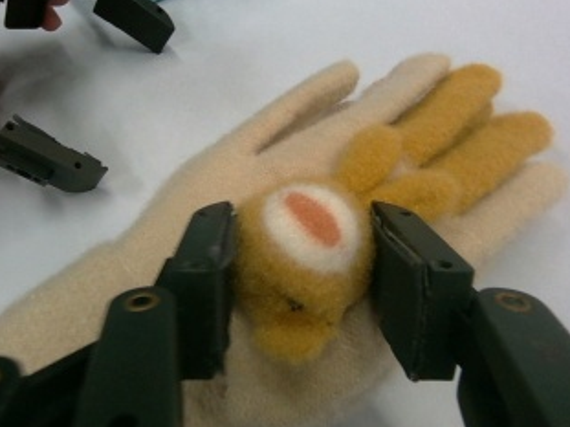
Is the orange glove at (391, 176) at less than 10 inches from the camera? Yes.
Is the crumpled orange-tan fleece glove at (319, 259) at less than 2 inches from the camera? No.
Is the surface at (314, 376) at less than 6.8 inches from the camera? Yes.
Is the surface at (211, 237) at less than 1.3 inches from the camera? No.
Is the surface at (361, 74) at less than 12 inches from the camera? Yes.
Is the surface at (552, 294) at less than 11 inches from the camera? Yes.
